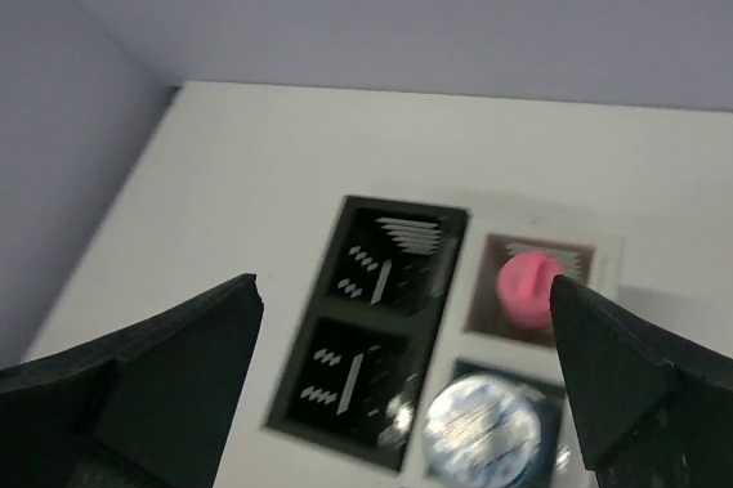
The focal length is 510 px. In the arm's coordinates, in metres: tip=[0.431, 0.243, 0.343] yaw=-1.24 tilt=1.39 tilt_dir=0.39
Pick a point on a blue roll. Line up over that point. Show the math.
Blue roll: pixel (490, 433)
Where the gripper would land: (505, 389)
Error right in the picture ≈ -0.011 m
Error up in the picture ≈ -0.022 m
Picture right, in the arm's axes = (cos(yaw), sin(yaw)) = (cos(-1.24), sin(-1.24)) = (0.325, -0.946)
Picture up, in the arm's axes = (-sin(yaw), cos(yaw)) = (0.946, 0.325)
Move = error right × picture right + error up × picture up = -0.011 × (0.325, -0.946) + (-0.022) × (0.946, 0.325) = (-0.024, 0.003) m
Target = tip + move = (0.431, 0.243) + (-0.024, 0.003) = (0.407, 0.246) m
Length of the move = √((-0.024)² + 0.003²) = 0.024 m
Lined up already (within 0.02 m)? 0.024 ≥ 0.02, so no
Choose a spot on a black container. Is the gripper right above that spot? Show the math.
Black container: pixel (374, 330)
Where the gripper would land: (505, 389)
Error right in the picture ≈ -0.097 m
Error up in the picture ≈ 0.053 m
Picture right, in the arm's axes = (cos(yaw), sin(yaw)) = (cos(-1.24), sin(-1.24)) = (0.325, -0.946)
Picture up, in the arm's axes = (-sin(yaw), cos(yaw)) = (0.946, 0.325)
Move = error right × picture right + error up × picture up = -0.097 × (0.325, -0.946) + 0.053 × (0.946, 0.325) = (0.019, 0.109) m
Target = tip + move = (0.431, 0.243) + (0.019, 0.109) = (0.450, 0.352) m
Length of the move = √(0.019² + 0.109²) = 0.111 m
Lined up (within 0.02 m)? 0.111 ≥ 0.02, so no
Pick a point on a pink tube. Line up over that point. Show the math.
Pink tube: pixel (528, 289)
Where the gripper would land: (505, 389)
Error right in the picture ≈ 0.017 m
Error up in the picture ≈ 0.061 m
Picture right, in the arm's axes = (cos(yaw), sin(yaw)) = (cos(-1.24), sin(-1.24)) = (0.325, -0.946)
Picture up, in the arm's axes = (-sin(yaw), cos(yaw)) = (0.946, 0.325)
Move = error right × picture right + error up × picture up = 0.017 × (0.325, -0.946) + 0.061 × (0.946, 0.325) = (0.063, 0.004) m
Target = tip + move = (0.431, 0.243) + (0.063, 0.004) = (0.494, 0.247) m
Length of the move = √(0.063² + 0.004²) = 0.063 m
Lined up already (within 0.02 m)? 0.063 ≥ 0.02, so no
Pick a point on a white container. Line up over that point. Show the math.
White container: pixel (608, 255)
Where the gripper would land: (505, 389)
Error right in the picture ≈ 0.068 m
Error up in the picture ≈ 0.088 m
Picture right, in the arm's axes = (cos(yaw), sin(yaw)) = (cos(-1.24), sin(-1.24)) = (0.325, -0.946)
Picture up, in the arm's axes = (-sin(yaw), cos(yaw)) = (0.946, 0.325)
Move = error right × picture right + error up × picture up = 0.068 × (0.325, -0.946) + 0.088 × (0.946, 0.325) = (0.105, -0.036) m
Target = tip + move = (0.431, 0.243) + (0.105, -0.036) = (0.536, 0.207) m
Length of the move = √(0.105² + (-0.036)²) = 0.111 m
Lined up already (within 0.02 m)? 0.111 ≥ 0.02, so no
